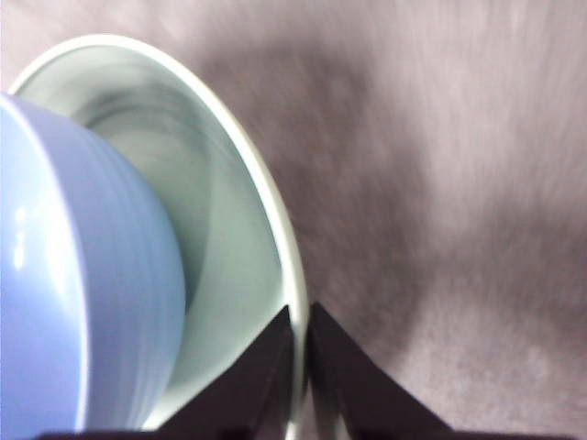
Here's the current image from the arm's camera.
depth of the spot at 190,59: 22.2 cm
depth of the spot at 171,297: 12.0 cm
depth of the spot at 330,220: 16.2 cm
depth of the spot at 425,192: 14.6 cm
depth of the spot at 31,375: 16.1 cm
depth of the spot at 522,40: 13.6 cm
